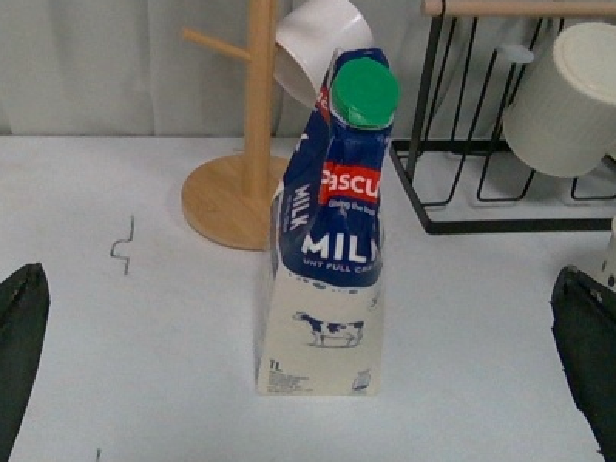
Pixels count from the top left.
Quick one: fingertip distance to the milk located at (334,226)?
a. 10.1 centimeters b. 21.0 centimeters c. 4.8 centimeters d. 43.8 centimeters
b. 21.0 centimeters
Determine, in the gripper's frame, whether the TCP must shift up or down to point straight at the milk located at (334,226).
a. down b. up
a. down
